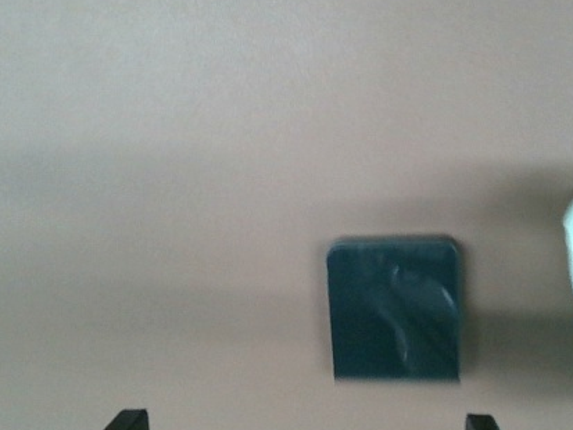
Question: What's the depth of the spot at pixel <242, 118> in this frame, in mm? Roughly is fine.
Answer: 304mm

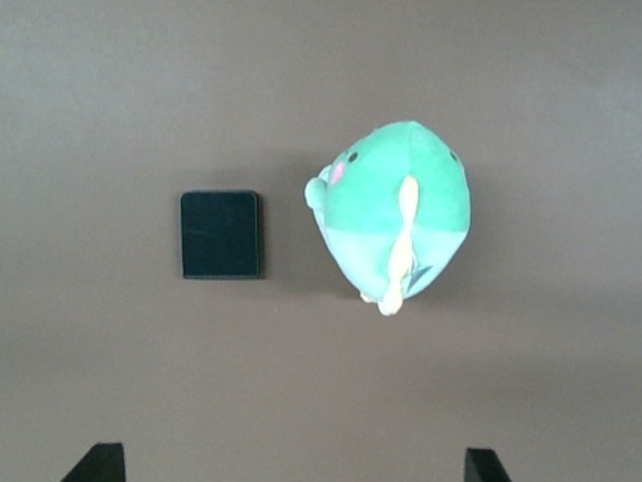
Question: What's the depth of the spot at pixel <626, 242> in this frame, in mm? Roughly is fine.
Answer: 551mm

